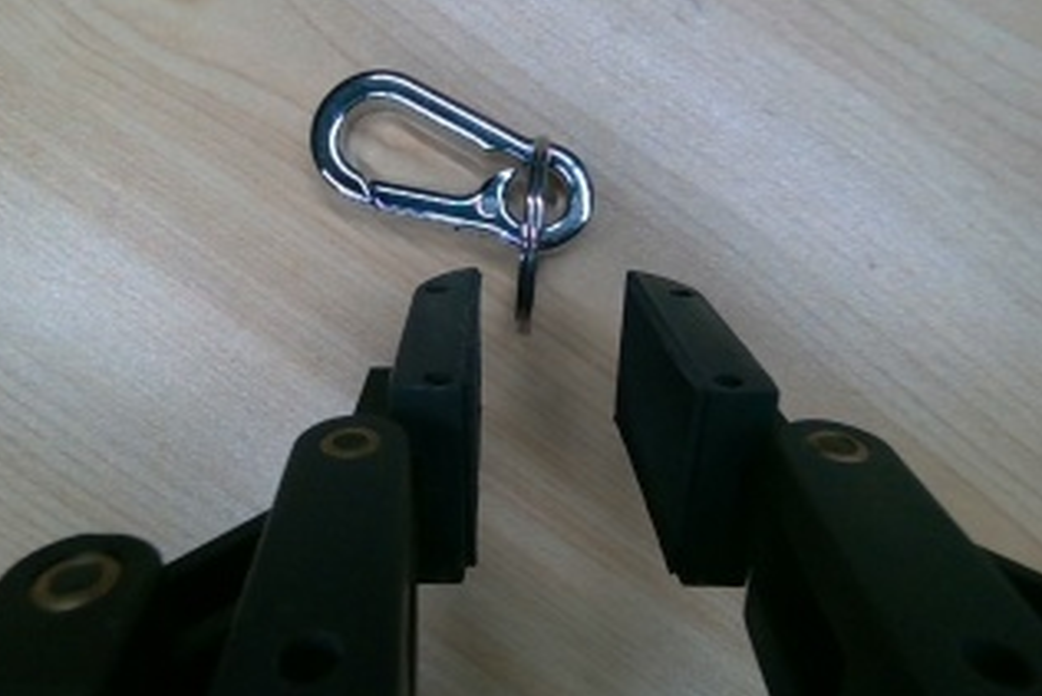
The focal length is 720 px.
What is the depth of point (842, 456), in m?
0.068
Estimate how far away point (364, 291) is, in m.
0.123
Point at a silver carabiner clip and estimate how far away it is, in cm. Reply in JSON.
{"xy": [374, 90], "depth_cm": 12.2}
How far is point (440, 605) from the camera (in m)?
0.121
